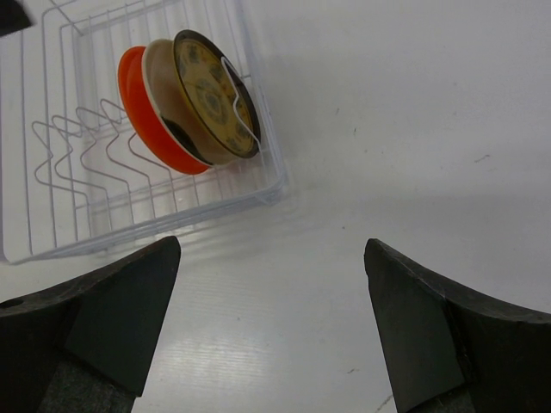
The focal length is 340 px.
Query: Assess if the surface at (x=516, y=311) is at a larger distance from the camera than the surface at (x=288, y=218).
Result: no
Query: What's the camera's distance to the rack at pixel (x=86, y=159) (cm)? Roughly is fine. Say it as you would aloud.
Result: forty-seven centimetres
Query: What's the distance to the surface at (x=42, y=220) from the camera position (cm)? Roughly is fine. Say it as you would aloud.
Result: forty-six centimetres
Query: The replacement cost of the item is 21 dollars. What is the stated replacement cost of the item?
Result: The stated replacement cost is 21 dollars.
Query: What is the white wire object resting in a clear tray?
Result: A dish rack
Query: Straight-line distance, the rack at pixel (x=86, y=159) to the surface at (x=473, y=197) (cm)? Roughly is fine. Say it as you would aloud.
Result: fifty-one centimetres
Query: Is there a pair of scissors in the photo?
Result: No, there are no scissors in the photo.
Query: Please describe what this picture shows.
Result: A gripper's two dark fingers are held above a pale, scuffed surface, near a white wire rack with several round dishes standing in it.
